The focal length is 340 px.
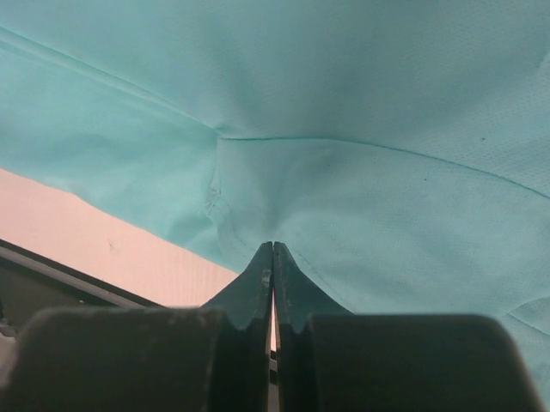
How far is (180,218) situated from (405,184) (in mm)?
130

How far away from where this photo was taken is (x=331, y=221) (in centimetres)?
17.0

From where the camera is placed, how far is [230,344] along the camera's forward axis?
0.040m

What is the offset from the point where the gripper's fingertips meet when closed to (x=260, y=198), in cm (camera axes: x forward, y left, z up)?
(2.0, 0.6, 2.4)

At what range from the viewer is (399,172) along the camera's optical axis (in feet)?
0.477

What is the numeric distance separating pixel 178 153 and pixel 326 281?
0.355 ft

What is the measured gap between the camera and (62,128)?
0.196 meters

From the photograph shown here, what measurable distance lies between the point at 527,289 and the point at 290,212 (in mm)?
117

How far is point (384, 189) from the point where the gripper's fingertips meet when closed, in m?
0.057

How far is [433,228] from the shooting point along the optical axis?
154 mm

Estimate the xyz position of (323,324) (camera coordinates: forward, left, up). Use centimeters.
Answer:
(3.3, -0.5, -1.1)

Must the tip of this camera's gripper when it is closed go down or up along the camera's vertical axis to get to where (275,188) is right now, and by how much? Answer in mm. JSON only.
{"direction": "up", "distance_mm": 29}

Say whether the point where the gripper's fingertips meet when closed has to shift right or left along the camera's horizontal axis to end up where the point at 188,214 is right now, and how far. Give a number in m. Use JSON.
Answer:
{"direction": "left", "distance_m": 0.051}

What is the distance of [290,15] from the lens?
129mm

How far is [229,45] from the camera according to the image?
0.140 metres

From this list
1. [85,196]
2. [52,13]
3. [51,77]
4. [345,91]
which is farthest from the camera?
[85,196]

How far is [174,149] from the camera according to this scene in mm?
180

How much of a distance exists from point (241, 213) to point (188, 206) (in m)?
0.039

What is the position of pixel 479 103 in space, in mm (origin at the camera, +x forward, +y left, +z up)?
(123, -75, 40)

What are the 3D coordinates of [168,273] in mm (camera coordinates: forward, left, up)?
(243, 79, -46)

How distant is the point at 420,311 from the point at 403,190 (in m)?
0.072

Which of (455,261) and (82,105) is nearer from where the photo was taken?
(455,261)

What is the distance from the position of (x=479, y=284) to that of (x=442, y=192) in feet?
0.175

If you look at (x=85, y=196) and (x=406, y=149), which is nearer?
(x=406, y=149)

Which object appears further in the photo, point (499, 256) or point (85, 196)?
point (85, 196)

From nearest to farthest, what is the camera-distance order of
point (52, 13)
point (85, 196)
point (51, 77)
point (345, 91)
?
point (345, 91), point (52, 13), point (51, 77), point (85, 196)

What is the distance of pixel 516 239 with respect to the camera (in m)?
0.144
